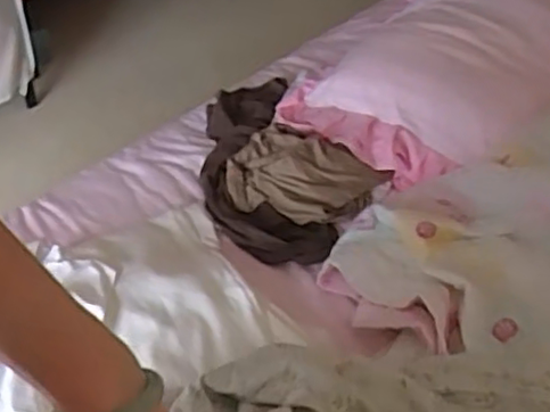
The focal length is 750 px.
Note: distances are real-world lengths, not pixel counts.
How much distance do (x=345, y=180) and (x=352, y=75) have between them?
0.22 meters

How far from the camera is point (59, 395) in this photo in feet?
1.23

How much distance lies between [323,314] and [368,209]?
17.5 cm

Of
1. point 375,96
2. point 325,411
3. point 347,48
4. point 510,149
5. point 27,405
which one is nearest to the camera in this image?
point 325,411

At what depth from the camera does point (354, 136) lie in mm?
1223

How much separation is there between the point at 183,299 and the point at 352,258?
245 mm

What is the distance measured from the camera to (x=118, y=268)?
3.376ft

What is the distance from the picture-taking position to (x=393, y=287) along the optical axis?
1015 mm

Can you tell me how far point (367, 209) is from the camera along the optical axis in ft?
3.62

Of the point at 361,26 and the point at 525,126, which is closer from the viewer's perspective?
the point at 525,126

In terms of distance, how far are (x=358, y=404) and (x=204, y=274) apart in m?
0.32

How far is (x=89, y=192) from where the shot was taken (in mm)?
1193

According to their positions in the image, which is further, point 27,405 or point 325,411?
point 27,405

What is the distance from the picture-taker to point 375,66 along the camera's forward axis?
1283mm

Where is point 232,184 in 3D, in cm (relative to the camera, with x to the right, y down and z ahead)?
(-6.6, -3.3, 117.7)

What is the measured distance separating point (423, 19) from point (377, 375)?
0.75 m

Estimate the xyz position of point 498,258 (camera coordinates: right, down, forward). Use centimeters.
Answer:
(30.2, 7.2, 100.8)

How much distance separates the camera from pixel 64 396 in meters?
0.38

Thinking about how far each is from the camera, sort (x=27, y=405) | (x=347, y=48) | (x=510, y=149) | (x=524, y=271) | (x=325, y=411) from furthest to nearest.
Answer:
(x=347, y=48) → (x=510, y=149) → (x=524, y=271) → (x=27, y=405) → (x=325, y=411)

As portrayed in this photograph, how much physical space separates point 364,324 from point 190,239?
28.8cm

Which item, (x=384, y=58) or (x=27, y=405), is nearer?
(x=27, y=405)

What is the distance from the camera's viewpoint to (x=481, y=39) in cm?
128.7

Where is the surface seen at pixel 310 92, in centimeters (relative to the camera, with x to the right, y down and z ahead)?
(6.2, -19.8, 130.5)
